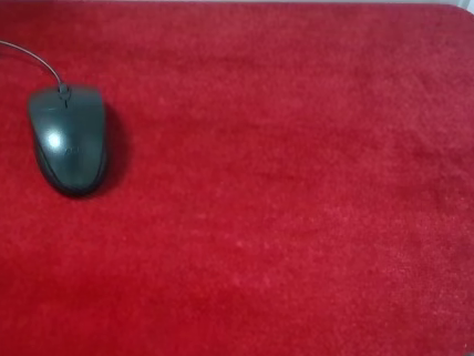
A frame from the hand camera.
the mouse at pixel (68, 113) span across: 4.8cm
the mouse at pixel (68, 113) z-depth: 48.6cm
